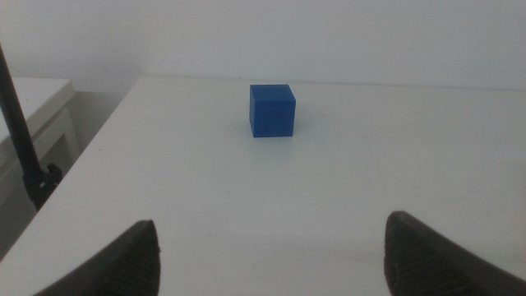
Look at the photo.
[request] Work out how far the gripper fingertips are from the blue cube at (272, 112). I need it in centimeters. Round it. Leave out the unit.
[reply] 34
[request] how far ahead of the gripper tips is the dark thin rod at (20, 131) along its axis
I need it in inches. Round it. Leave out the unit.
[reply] 12
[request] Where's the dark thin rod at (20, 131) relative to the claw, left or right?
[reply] left
